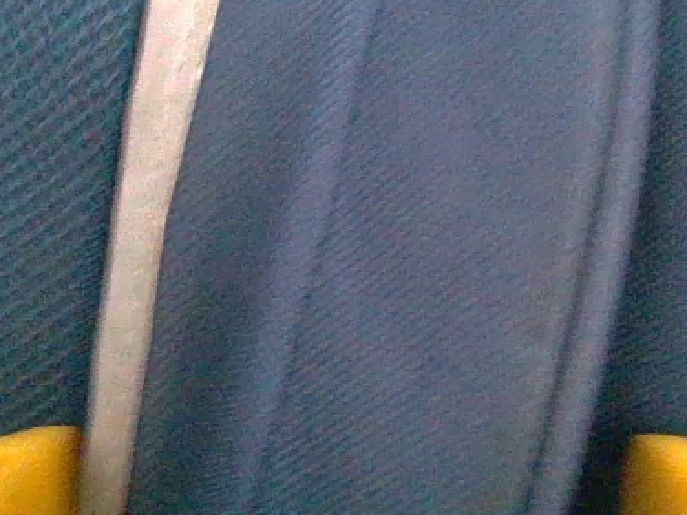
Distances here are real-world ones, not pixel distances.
What distance is there between point (x=116, y=26) and point (x=326, y=399)?
Answer: 53mm
Estimate the camera's range to point (x=31, y=30).
Answer: 85mm
Report the depth value at point (x=375, y=481).
Answer: 92mm
Estimate the camera's range to point (x=322, y=170).
Answer: 86mm
Depth of point (x=116, y=26) from the viewer?
Answer: 86mm
What depth does the camera see point (x=326, y=399) at?
Answer: 92mm
